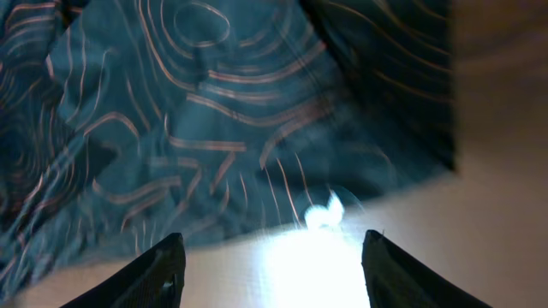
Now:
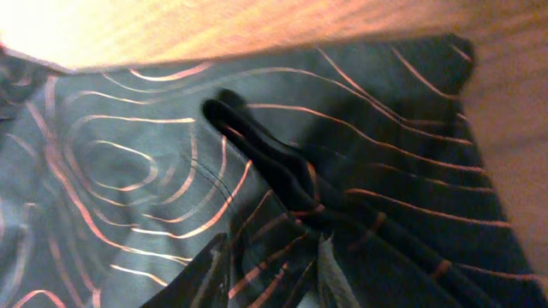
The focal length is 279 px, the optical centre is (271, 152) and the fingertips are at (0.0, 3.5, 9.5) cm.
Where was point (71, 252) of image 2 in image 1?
[142, 85]
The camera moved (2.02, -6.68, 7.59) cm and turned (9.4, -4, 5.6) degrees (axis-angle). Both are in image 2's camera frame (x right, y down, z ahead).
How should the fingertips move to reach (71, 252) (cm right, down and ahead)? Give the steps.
In image 1: (142, 85)
Lens distortion: small
Corrected for the turn = (142, 85) rotated by (-9.4, 4, -5.6) degrees = (164, 144)
Parallax in y = 144 − 252 = -108 px
Pixels from centre = 144 − 152 = -8 px
Depth = (focal length × move down − pixels from centre × move ahead) ÷ parallax = (279 × (-6.68) − (-8) × 7.59) ÷ (-108) = (-1863.72 − (-60.72)) ÷ (-108) = -1803 ÷ (-108) = 16.7 cm
Right of the camera ≈ -12.1 cm
Down from the camera ≈ 6.1 cm
Offset = (right, down, depth) − fingertips = (-12.1, 6.1, 16.7) − (0.0, 3.5, 9.5) = (-12.1, 2.6, 7.2) cm
Would closing now pinch that exact spot? no
